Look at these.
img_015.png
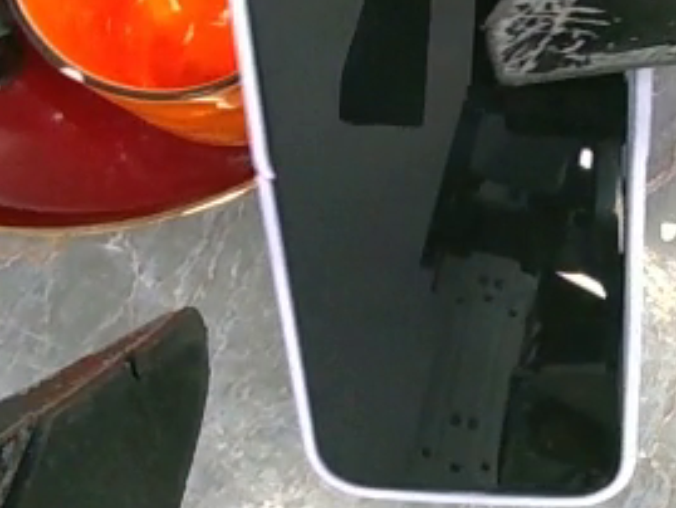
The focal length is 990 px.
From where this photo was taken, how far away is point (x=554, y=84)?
about 0.18m
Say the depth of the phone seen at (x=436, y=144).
about 0.19m
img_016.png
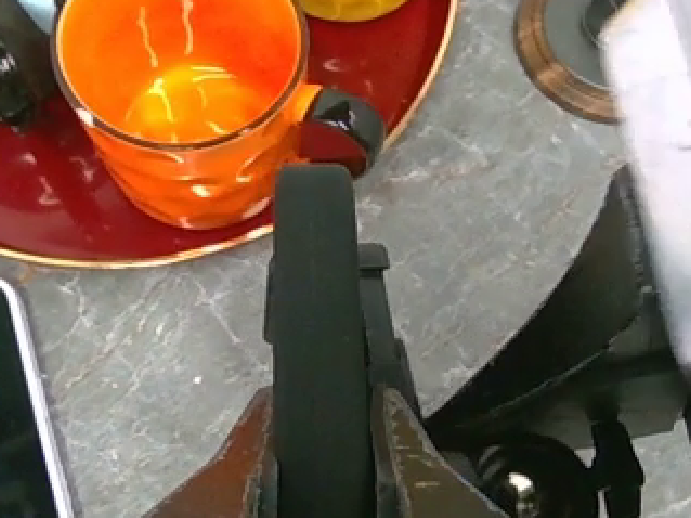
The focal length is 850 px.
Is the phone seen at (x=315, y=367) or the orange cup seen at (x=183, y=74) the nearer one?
the phone
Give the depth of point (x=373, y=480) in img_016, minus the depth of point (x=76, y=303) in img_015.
-0.25m
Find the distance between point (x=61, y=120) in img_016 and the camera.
about 0.38m
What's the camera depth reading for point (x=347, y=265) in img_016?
about 0.12m
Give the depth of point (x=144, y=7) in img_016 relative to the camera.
about 0.34m
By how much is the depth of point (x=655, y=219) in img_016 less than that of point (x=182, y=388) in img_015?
0.07m
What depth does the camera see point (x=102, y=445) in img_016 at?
about 0.34m
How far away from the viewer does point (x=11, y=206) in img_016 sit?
about 0.36m
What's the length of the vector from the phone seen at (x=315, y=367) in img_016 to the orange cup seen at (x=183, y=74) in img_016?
about 0.29m
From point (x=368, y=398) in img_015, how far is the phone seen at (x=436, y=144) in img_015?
about 0.06m
